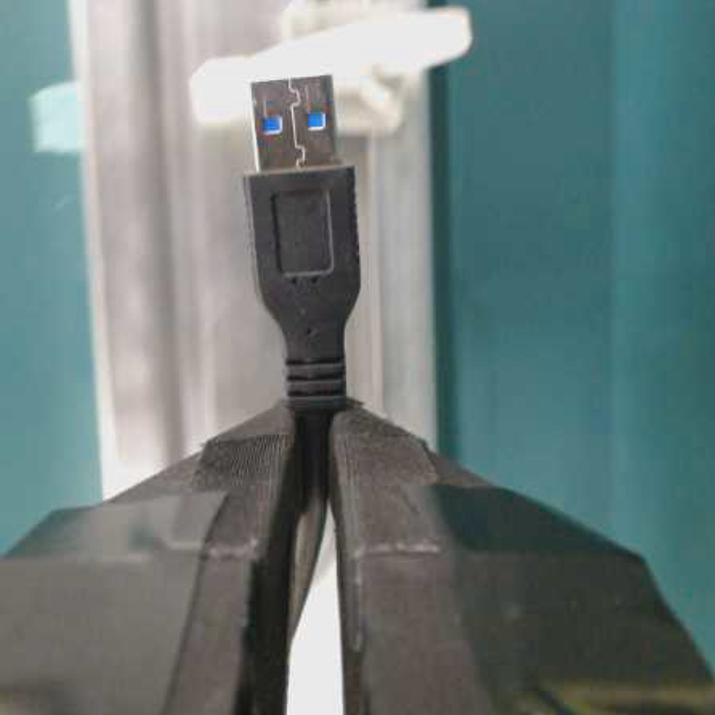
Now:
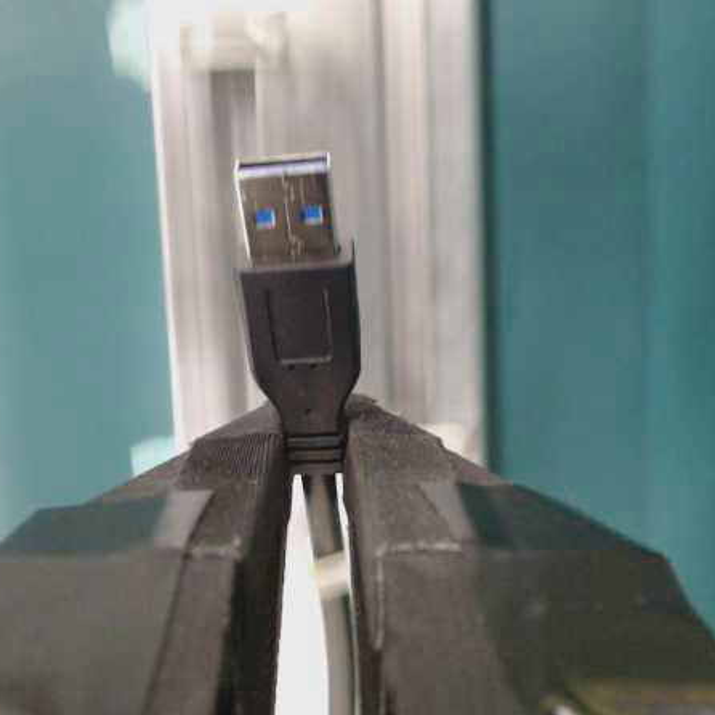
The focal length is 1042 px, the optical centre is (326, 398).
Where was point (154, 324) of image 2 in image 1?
out of view
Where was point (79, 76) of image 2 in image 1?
out of view
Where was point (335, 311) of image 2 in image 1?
moved
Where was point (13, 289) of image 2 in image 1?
out of view
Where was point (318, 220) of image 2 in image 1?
moved
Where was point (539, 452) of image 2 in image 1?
[483, 115]
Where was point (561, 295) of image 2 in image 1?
out of view
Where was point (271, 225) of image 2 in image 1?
moved
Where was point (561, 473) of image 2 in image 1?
[509, 140]
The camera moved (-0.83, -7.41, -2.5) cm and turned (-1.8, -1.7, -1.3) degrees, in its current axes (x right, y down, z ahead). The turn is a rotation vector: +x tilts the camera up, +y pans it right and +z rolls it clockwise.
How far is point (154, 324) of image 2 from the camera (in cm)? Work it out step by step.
In image 1: out of view, so can't triangulate
Estimated depth ≈ 21.7 cm
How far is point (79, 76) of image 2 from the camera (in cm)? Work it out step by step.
In image 1: out of view, so can't triangulate
Estimated depth ≈ 20.6 cm
